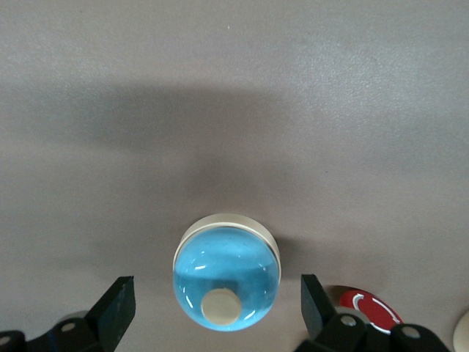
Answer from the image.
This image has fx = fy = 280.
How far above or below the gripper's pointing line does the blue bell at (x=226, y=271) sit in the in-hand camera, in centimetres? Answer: 1.6 cm up
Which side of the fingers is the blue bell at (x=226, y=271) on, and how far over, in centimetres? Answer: 0.6 cm right
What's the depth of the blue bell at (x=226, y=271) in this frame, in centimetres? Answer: 13.9 cm
